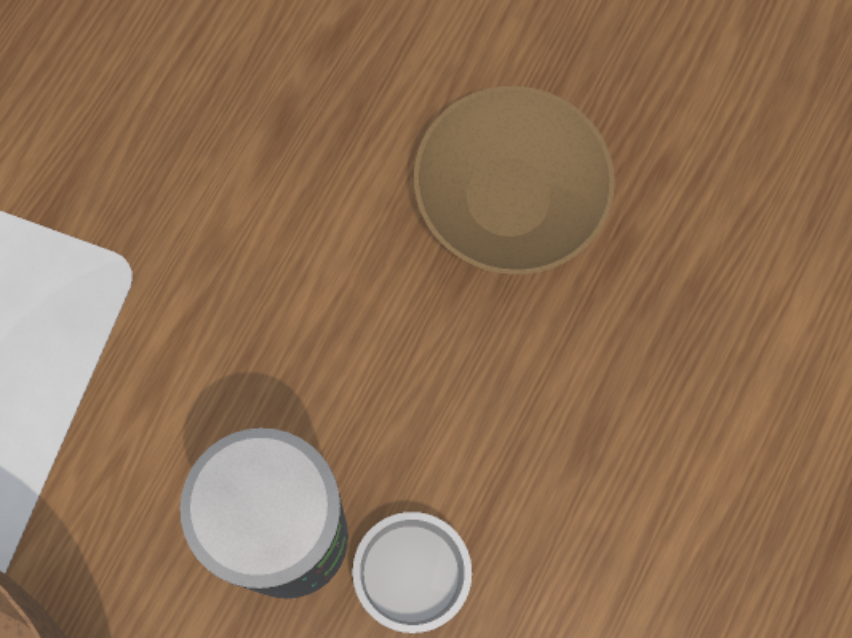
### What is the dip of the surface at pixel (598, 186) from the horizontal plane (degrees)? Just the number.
50

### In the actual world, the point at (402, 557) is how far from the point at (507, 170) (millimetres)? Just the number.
189

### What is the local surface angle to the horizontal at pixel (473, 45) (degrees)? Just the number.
0

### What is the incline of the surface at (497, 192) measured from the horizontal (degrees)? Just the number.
0

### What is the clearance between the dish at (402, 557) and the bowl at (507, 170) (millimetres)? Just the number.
111

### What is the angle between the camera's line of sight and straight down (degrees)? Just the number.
16

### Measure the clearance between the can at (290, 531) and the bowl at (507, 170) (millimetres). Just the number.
117

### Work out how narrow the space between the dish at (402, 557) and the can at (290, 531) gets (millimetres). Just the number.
5

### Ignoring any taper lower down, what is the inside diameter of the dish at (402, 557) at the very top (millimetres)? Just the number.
44

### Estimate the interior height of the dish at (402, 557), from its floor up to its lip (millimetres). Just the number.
17

